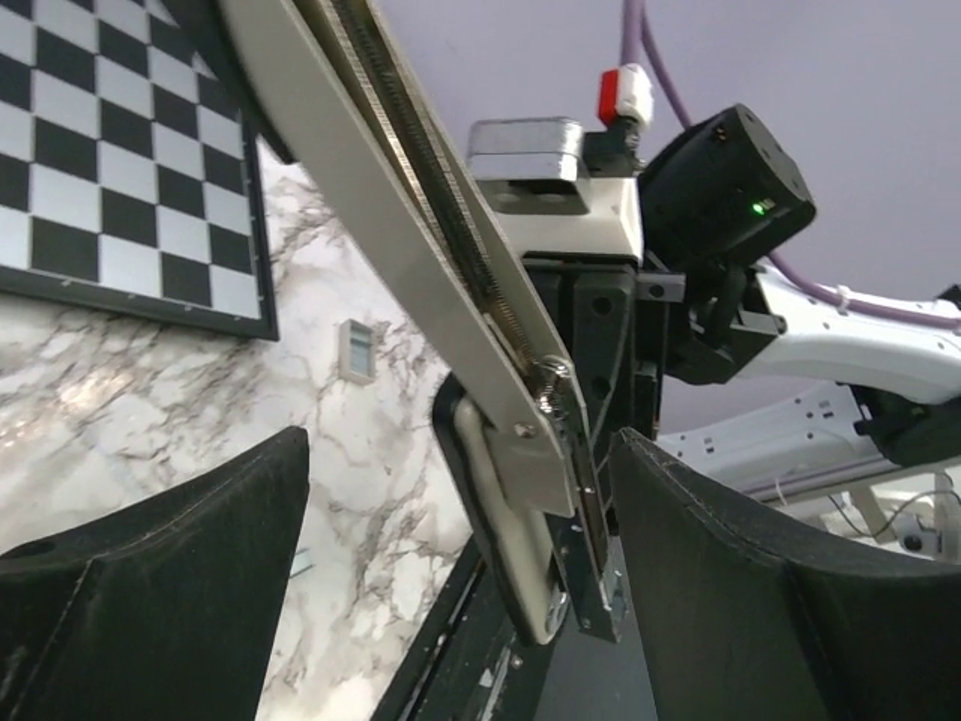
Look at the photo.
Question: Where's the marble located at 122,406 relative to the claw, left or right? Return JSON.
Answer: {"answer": "left"}

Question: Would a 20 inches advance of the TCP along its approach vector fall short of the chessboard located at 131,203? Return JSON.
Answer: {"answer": false}

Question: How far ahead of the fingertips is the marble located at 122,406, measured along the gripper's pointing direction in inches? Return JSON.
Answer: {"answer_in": 5.0}

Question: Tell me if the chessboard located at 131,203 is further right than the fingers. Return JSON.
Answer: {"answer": false}

